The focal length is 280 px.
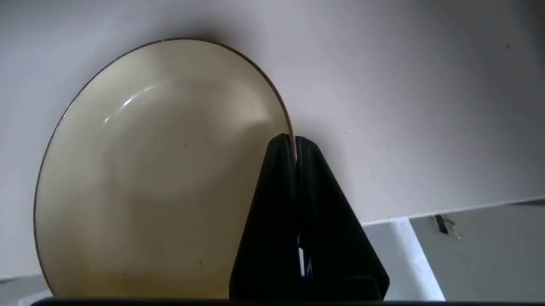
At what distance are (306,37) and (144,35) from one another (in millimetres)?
118

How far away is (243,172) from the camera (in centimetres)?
16.8

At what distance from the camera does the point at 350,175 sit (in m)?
0.163

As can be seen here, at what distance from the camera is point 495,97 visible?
15.9 centimetres

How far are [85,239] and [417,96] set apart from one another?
0.219m

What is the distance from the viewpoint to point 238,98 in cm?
17.0

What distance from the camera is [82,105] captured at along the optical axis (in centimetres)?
17.7

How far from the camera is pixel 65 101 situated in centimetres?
20.9

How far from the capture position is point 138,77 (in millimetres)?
179

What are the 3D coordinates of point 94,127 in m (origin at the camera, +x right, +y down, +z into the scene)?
(-0.115, -0.016, 0.182)

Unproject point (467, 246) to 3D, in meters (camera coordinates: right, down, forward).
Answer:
(0.219, 0.105, 0.308)

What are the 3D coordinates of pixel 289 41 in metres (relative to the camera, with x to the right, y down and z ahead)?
(0.013, -0.074, 0.186)

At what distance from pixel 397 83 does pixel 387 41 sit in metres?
0.029

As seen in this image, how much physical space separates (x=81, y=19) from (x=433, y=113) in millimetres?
257

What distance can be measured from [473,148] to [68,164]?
24.4 cm

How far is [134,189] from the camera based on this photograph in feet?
0.593

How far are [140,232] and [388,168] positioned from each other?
0.513 ft

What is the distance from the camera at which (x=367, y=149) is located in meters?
0.165
